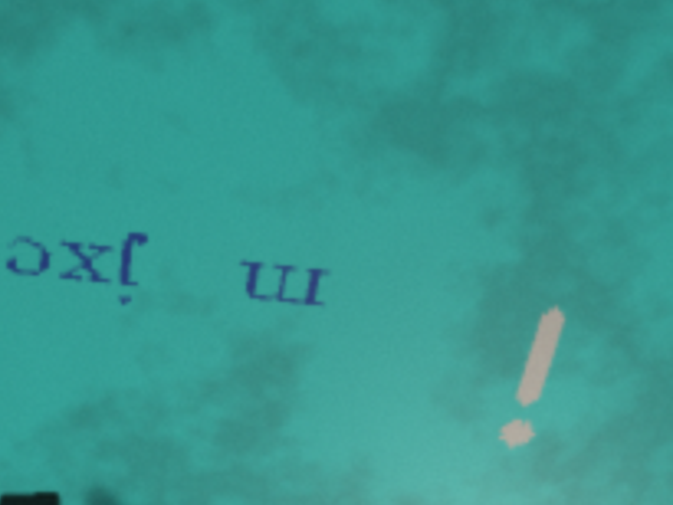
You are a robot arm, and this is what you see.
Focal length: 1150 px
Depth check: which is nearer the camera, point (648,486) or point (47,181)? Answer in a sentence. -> Point (648,486) and point (47,181) differ in depth, and the closer of them is point (47,181).
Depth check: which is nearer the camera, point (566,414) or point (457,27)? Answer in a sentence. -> Point (566,414) and point (457,27) differ in depth, and the closer of them is point (457,27).
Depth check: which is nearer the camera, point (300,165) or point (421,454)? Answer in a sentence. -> Point (300,165) and point (421,454) differ in depth, and the closer of them is point (300,165).
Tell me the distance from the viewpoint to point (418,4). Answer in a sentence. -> In this image, the depth of point (418,4) is roughly 5.9 in.
